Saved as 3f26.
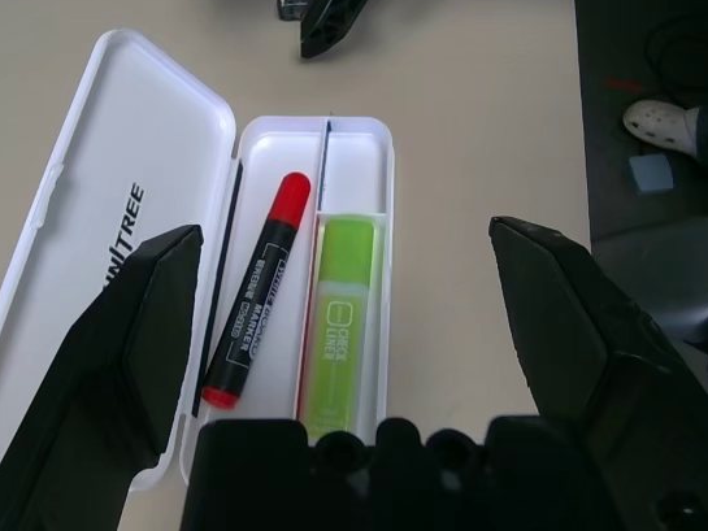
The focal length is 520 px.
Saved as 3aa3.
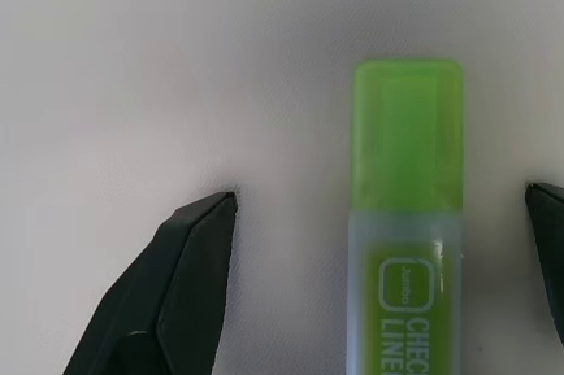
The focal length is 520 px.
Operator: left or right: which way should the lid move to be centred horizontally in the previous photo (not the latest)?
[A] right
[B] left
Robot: A
